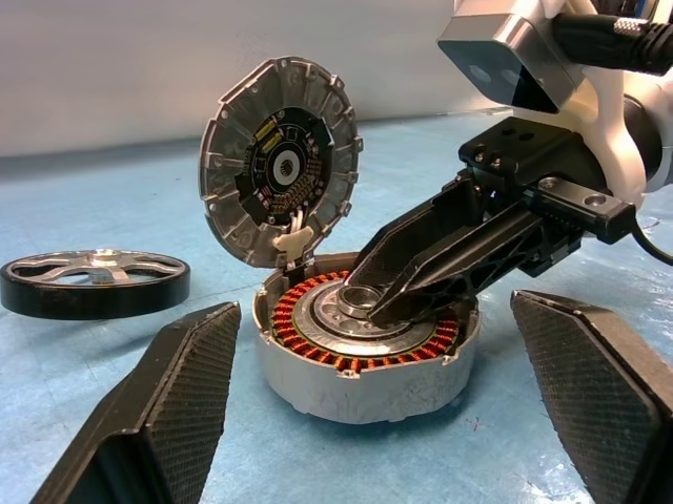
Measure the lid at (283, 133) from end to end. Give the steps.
Physical size ≈ 9.1 cm
Opposite edges: (261, 267), (296, 58)
Size in pixels = √((296 - 261)² + (267 - 58)²) = 212 px
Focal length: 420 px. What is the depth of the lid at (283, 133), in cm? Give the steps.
Distance from the camera = focal length × physical size / size in pixels = 420 × 9.1 / 212 = 18.0 cm
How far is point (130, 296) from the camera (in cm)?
19.1
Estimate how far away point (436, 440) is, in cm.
15.0
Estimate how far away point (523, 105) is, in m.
0.152
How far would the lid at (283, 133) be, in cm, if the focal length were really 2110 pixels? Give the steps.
Distance from the camera = focal length × physical size / size in pixels = 2110 × 9.1 / 212 = 90.6 cm
